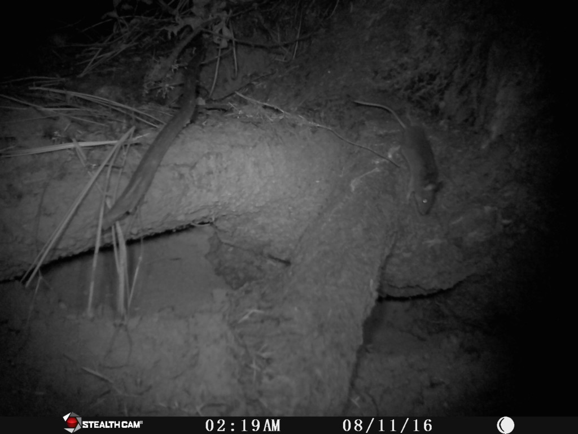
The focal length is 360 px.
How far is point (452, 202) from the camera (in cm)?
35.2
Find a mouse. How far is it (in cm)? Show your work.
Location: (416, 162)
Opposite edges: (385, 105), (433, 203)
Apparent size = sqrt((433 - 385)^2 + (203 - 105)^2) = 109 px
Physical size ≈ 10.5 cm
Depth = focal length * physical size / apparent size = 360 * 10.5 / 109 = 34.7 cm
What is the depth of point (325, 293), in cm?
28.3
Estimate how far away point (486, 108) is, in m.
0.36
